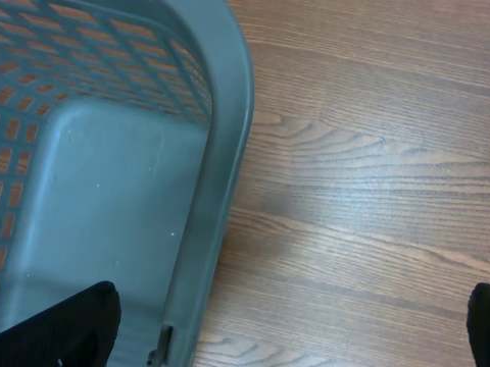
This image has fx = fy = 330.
In gripper coordinates, the offset from the fingertips to the basket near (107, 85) is 7.4 inches left, 0.6 inches up and 11.0 inches forward.
